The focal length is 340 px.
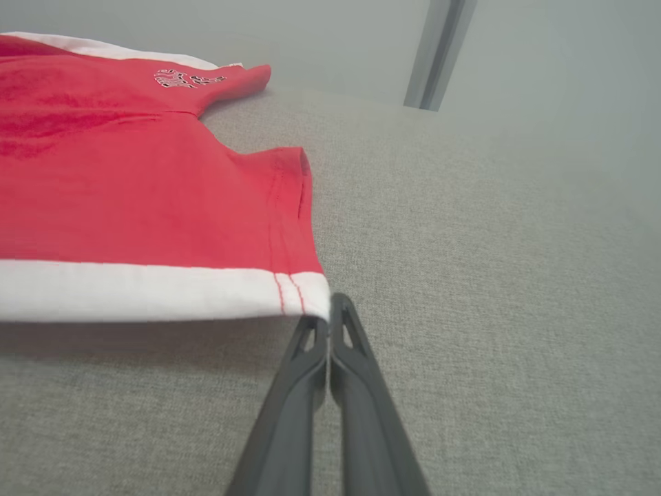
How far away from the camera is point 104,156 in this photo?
18.2 centimetres

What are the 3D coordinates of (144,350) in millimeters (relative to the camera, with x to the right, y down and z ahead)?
(-70, 39, 124)

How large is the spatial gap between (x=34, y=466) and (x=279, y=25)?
24.59 inches

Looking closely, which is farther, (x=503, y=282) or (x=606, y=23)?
(x=606, y=23)

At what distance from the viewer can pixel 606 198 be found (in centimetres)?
26.0

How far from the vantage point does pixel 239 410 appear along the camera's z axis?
11.3cm

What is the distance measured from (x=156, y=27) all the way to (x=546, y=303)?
2.233ft

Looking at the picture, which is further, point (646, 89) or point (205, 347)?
point (646, 89)

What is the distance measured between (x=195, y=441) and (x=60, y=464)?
4.1cm

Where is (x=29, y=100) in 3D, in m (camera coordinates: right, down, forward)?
(-0.182, -0.089, 0.203)

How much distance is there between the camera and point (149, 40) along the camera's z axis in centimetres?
58.3

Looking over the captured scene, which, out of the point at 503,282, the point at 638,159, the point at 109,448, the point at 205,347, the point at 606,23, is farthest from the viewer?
the point at 638,159

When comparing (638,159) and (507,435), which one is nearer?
(507,435)

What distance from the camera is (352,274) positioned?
163mm

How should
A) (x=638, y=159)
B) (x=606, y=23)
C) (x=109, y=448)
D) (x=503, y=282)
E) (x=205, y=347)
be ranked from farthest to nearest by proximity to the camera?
(x=638, y=159), (x=606, y=23), (x=503, y=282), (x=205, y=347), (x=109, y=448)

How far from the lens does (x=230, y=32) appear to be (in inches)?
22.40

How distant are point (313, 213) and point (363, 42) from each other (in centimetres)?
48.8

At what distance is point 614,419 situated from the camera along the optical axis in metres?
0.127

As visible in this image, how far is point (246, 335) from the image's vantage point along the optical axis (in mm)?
133

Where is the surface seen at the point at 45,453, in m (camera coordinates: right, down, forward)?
(-0.089, 0.064, 0.097)

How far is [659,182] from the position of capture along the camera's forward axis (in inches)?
26.50

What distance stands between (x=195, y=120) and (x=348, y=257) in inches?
5.43

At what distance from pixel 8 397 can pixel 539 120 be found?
765 millimetres
